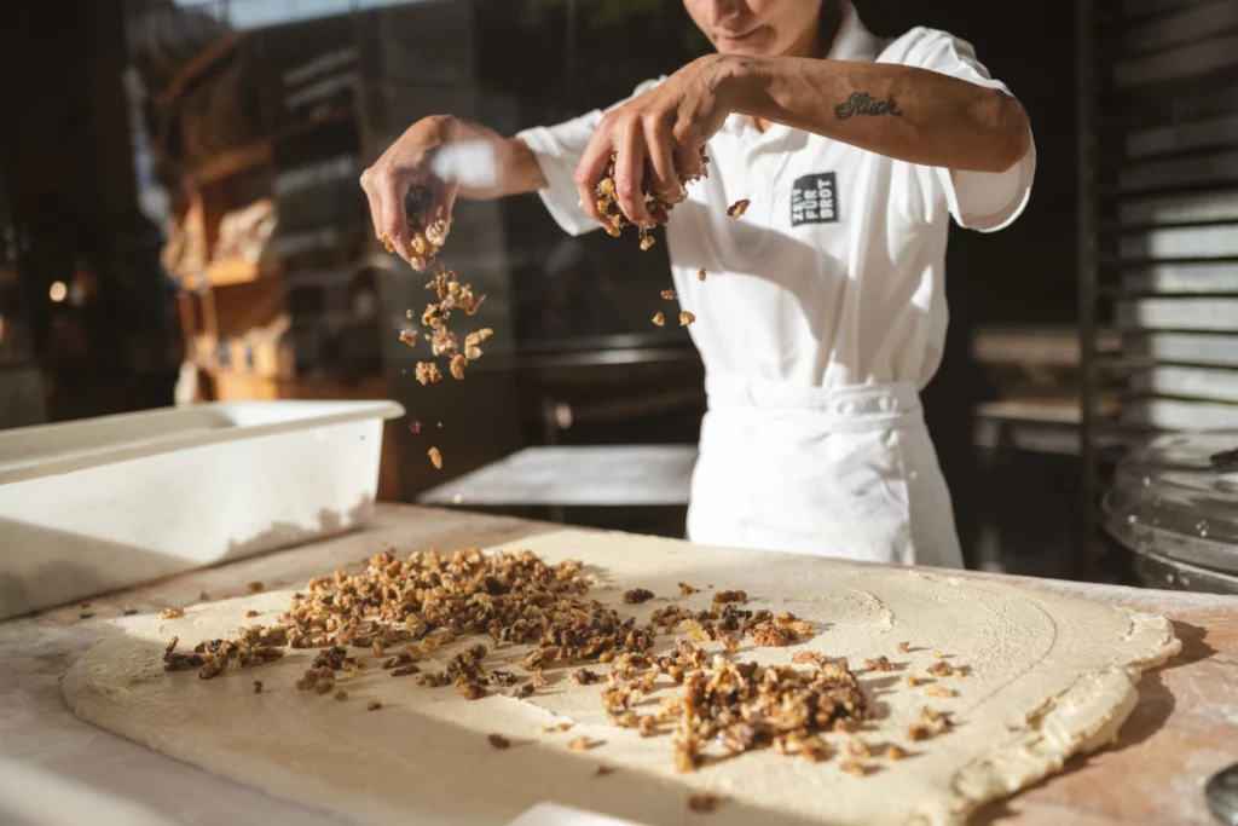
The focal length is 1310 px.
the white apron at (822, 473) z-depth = 1.74 metres
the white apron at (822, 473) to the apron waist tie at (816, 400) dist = 0.10 metres
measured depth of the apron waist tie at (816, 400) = 1.76 metres
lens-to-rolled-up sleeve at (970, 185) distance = 1.60 metres
